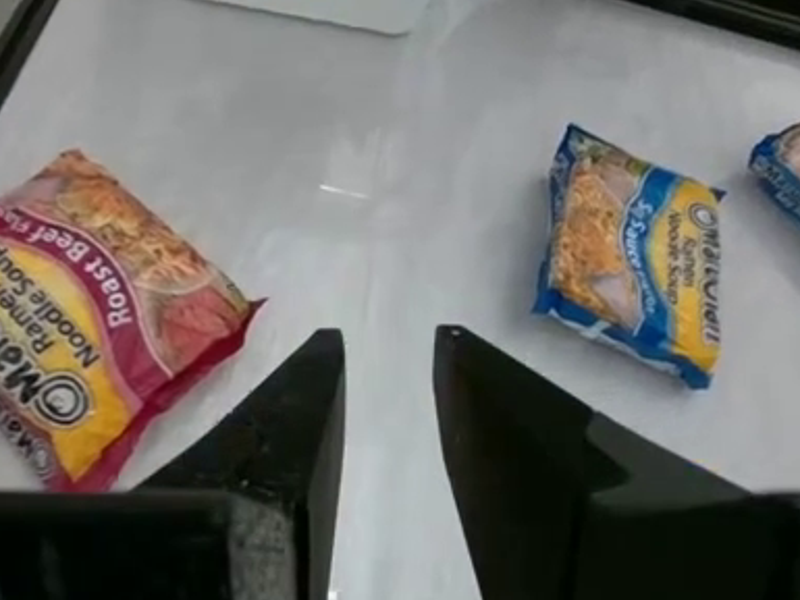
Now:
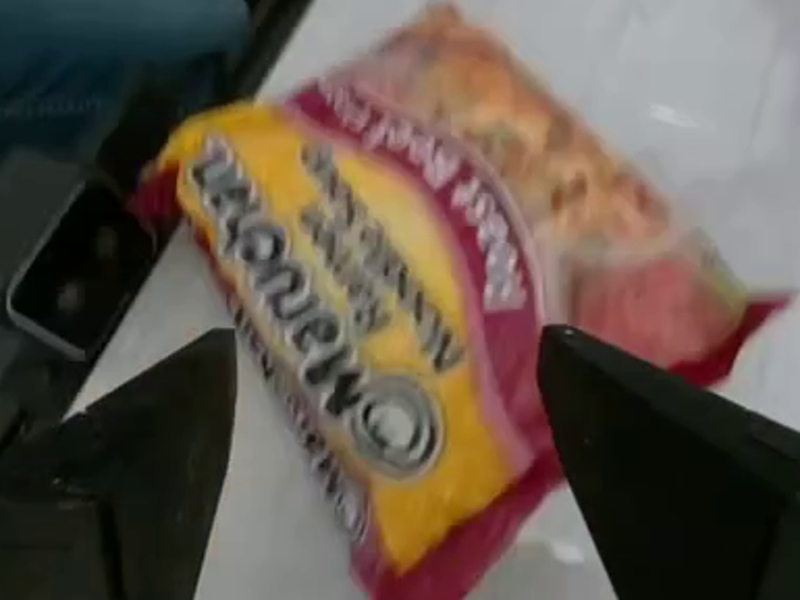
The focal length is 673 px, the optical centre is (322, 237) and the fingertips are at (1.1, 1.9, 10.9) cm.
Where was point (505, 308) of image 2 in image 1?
[120, 325]
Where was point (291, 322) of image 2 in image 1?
out of view
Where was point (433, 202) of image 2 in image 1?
[73, 272]
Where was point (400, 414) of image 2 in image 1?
[65, 393]
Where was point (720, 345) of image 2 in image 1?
[236, 330]
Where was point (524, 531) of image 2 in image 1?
[138, 442]
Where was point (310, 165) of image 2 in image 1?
out of view
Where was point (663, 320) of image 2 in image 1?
[207, 320]
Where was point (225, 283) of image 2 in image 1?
out of view
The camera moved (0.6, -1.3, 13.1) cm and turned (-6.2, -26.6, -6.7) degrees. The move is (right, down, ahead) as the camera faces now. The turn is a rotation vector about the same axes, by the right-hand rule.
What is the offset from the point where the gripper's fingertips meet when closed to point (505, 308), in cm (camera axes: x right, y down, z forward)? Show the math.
Same point in image 1: (120, 325)
Lens distortion: small
With the camera's turn undone = (120, 325) rotated by (6.2, 26.6, 6.7) degrees = (435, 244)
Disparity in x = 435 − 505 = -70 px
Pixels from centre = 435 − 322 = 113 px
Depth = (focal length × move right − pixels from centre × move ahead) / disparity = (673 × 0.6 − 113 × 13.1) / (-70) = (403.8 − 1480.3) / (-70) = -1076.5 / (-70) = 15.4 cm
Right of the camera = (x − centre x) × depth / focal length = (505 − 322) × 15.4 / 673 = 4.2 cm
Down from the camera = (y − centre y) × depth / focal length = (308 − 237) × 15.4 / 673 = 1.6 cm
From the fingertips = (right, down, depth) − fingertips = (4.2, 1.6, 15.4) − (1.1, 1.9, 10.9) = (3.1, -0.3, 4.5) cm
Is that point where the fingertips would close? no
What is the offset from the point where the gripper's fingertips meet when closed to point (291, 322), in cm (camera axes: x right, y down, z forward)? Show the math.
Same point in image 1: out of view, so can't triangulate
Estimated depth ≈ 15.3 cm
Right of the camera = (x − centre x) × depth / focal length = (291 − 322) × 15.3 / 673 = -0.7 cm
Down from the camera = (y − centre y) × depth / focal length = (322 − 237) × 15.3 / 673 = 1.9 cm
From the fingertips = (right, down, depth) − fingertips = (-0.7, 1.9, 15.3) − (1.1, 1.9, 10.9) = (-1.8, 0.0, 4.4) cm
Is that point where the fingertips would close? no
